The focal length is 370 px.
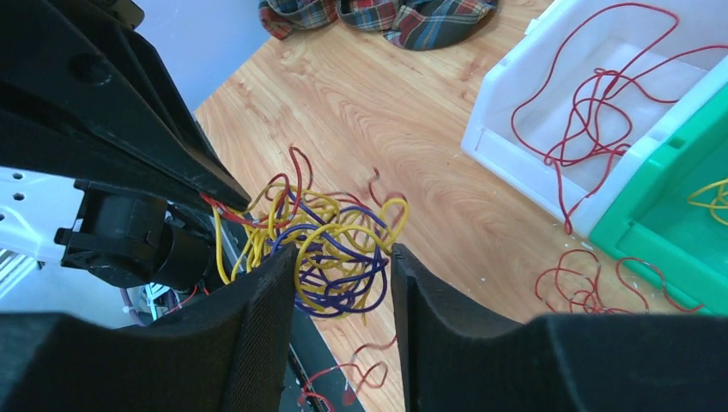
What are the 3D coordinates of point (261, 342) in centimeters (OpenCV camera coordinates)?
(-2.7, 3.7, 9.8)

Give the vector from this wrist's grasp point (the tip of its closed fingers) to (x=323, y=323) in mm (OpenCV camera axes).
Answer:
(-28, 89, 187)

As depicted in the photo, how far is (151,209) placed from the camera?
0.333 meters

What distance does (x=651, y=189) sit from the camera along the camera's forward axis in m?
0.209

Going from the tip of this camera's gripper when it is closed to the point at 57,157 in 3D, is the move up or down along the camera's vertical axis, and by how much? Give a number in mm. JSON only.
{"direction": "up", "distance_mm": 33}

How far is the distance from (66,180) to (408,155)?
29.9 cm

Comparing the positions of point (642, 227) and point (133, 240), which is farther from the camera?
point (133, 240)

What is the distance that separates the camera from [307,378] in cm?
33.2

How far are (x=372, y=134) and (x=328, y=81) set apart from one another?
11.7 cm

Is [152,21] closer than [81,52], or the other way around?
[81,52]

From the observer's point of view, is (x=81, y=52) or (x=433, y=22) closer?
(x=81, y=52)

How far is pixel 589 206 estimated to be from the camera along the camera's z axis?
238 millimetres

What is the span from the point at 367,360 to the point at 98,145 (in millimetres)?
259

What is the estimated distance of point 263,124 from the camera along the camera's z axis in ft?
1.609

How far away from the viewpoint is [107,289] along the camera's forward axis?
49.9cm

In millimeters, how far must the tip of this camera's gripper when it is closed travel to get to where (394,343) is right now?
183

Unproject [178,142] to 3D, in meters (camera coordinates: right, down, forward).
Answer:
(-0.063, -0.021, 0.127)

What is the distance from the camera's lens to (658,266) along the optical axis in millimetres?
216

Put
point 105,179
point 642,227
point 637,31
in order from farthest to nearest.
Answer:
point 637,31 > point 642,227 > point 105,179

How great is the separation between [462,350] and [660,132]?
228mm

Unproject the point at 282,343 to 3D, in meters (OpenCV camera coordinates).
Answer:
(-0.026, 0.047, 0.124)

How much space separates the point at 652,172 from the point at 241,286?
226 mm

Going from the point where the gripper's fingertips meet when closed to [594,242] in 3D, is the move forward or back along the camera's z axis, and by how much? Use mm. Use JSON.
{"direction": "forward", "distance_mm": 93}

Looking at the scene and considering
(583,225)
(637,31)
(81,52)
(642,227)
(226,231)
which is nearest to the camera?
(81,52)

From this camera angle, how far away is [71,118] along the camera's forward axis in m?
0.101

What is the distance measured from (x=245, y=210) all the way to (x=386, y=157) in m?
0.239

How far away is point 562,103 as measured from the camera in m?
0.321
